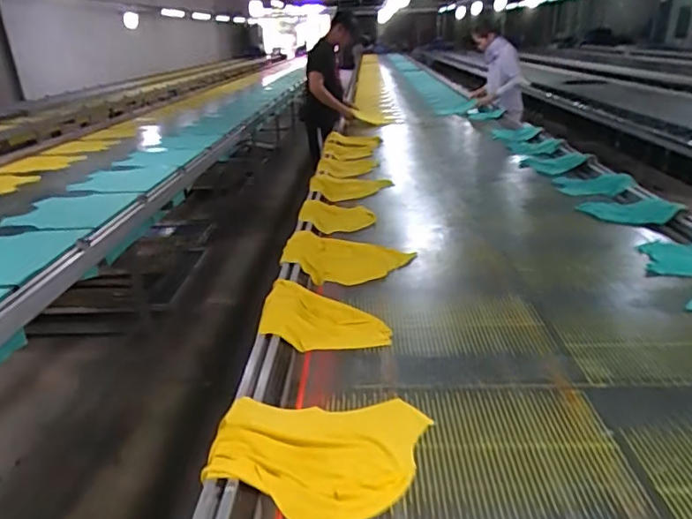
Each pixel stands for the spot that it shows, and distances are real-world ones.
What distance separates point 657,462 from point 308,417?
1.904 ft

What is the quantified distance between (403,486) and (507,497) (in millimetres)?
159

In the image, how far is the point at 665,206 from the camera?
6.071ft

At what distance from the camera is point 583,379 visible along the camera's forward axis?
3.381 ft

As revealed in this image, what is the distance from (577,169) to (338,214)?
134.5 cm

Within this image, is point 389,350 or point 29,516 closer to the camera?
point 389,350

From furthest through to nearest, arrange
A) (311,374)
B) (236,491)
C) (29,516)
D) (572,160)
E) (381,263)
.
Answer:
1. (572,160)
2. (29,516)
3. (381,263)
4. (311,374)
5. (236,491)

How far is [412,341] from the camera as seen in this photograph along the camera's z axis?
118.7 cm

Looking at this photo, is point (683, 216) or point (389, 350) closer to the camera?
point (389, 350)

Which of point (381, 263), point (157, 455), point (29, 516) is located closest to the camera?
point (381, 263)

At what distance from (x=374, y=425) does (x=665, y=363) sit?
63.6 cm

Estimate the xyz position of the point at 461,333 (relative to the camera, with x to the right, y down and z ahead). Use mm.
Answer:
(275, 176, 1236)

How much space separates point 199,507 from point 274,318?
1.660 ft

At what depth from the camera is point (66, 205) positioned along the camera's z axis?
243.4 cm

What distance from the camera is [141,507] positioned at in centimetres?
184.2

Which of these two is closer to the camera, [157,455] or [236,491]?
[236,491]

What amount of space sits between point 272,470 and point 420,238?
1229mm

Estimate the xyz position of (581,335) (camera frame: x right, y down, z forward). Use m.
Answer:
(0.540, 0.175, 1.187)

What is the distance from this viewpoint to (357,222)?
1967 millimetres

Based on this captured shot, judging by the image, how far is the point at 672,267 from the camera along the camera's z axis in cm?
147.3

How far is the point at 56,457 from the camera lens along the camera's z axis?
215.9cm

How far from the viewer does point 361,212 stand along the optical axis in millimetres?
2073

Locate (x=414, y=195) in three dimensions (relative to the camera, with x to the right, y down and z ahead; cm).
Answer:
(32.4, -30.3, 245.2)
